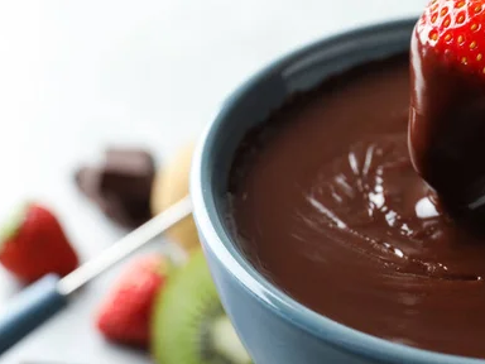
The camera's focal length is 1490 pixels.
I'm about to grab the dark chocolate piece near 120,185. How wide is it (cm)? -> 2.3
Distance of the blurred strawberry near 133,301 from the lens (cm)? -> 39.1
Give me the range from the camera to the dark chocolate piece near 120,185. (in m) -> 0.430
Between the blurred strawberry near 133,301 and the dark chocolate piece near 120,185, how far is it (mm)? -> 49
